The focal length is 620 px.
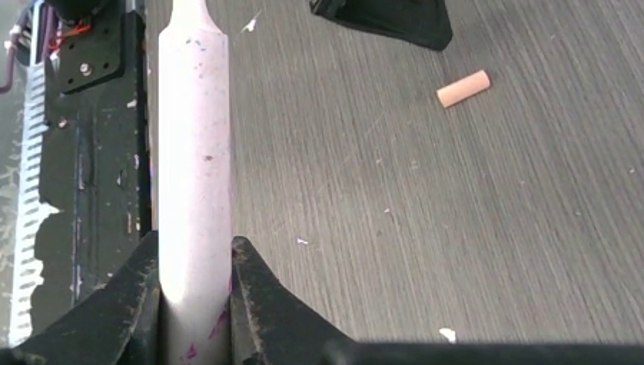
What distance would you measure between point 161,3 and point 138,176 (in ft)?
0.563

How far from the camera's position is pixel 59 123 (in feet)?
1.711

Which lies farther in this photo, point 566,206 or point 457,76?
point 457,76

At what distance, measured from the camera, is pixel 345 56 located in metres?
0.453

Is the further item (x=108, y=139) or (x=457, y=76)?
(x=108, y=139)

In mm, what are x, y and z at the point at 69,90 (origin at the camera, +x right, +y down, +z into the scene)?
(-228, -83, 530)

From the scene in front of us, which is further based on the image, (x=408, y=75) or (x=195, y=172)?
(x=408, y=75)

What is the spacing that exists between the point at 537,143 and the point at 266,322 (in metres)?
0.326

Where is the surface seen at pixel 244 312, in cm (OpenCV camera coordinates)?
(-1.2, 2.0, 9.7)

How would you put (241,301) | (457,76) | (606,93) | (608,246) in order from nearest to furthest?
1. (241,301)
2. (608,246)
3. (606,93)
4. (457,76)

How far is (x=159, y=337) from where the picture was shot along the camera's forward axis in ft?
0.335

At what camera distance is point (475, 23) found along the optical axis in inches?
16.90

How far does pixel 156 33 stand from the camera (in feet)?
1.736

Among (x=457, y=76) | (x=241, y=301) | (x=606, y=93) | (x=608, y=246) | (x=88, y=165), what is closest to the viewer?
(x=241, y=301)

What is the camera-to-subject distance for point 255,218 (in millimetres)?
428

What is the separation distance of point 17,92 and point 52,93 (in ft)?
0.166

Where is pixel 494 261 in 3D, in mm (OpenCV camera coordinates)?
(94, 44, 369)

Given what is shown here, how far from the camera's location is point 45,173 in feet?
1.665

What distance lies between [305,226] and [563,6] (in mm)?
210

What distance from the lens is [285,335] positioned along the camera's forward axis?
8.6 cm

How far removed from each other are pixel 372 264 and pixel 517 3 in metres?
0.192

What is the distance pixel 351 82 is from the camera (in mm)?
443

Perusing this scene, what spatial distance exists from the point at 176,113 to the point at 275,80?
36.9 centimetres
